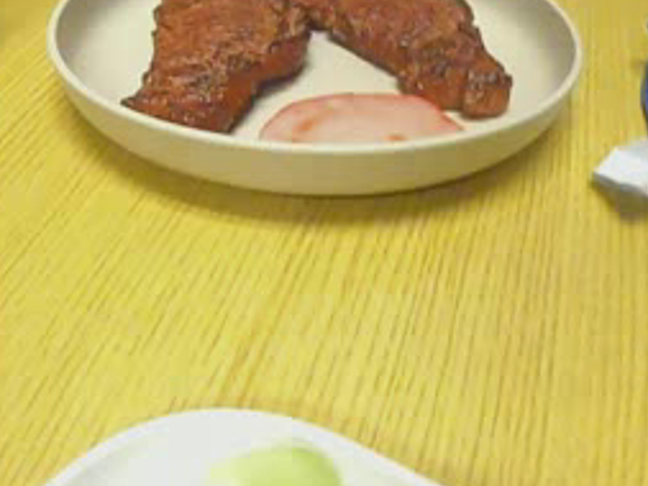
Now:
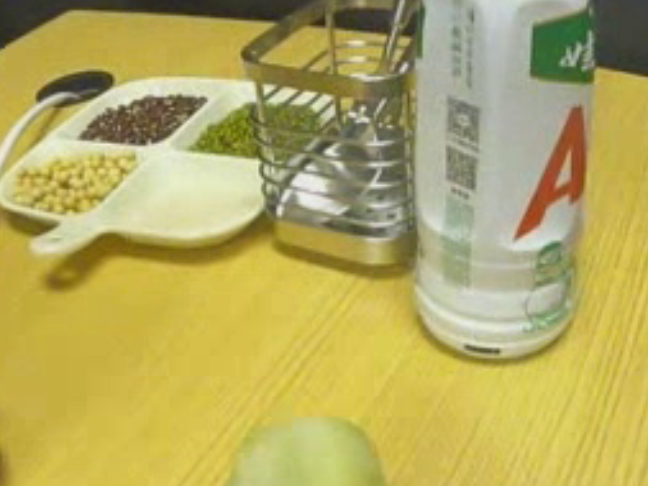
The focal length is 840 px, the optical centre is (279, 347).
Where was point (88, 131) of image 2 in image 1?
out of view
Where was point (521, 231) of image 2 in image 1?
out of view
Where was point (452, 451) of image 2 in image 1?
out of view
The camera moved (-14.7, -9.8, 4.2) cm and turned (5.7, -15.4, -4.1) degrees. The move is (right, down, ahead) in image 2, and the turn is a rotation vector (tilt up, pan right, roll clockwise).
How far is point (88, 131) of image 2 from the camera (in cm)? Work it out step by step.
Match in image 1: out of view, so can't triangulate
Depth ≈ 48.2 cm
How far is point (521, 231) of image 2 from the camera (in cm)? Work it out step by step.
Match in image 1: out of view, so can't triangulate
Depth ≈ 26.4 cm
